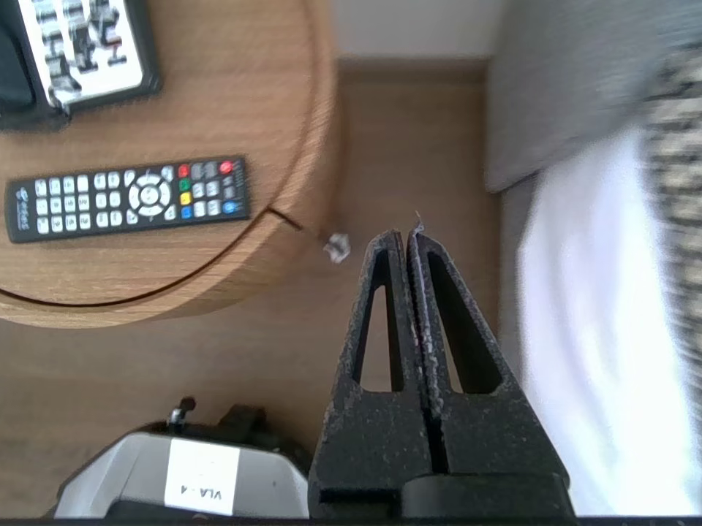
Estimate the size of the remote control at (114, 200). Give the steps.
Real size ≈ 20.8 cm
Opposite edges: (6, 212), (246, 186)
Size in pixels = √((246 - 6)² + (212 - 186)²) = 241 px
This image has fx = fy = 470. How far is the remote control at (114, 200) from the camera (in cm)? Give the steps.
Distance from the camera = focal length · real size / size in pixels = 470 · 20.8 / 241 = 40.6 cm
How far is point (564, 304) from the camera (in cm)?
47.9
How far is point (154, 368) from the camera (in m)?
0.936
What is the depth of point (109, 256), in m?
0.389
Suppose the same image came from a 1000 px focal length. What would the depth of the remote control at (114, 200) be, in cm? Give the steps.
Distance from the camera = focal length · real size / size in pixels = 1000 · 20.8 / 241 = 86.3 cm
